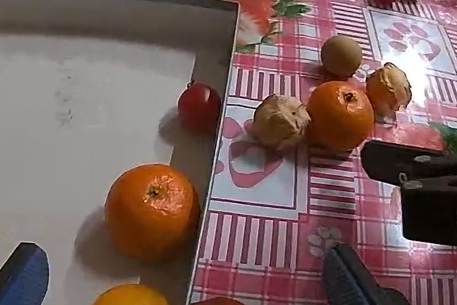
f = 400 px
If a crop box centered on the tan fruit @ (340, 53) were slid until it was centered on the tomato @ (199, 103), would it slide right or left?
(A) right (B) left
B

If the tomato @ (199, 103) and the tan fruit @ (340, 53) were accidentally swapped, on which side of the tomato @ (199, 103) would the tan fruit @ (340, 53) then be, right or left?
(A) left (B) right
A

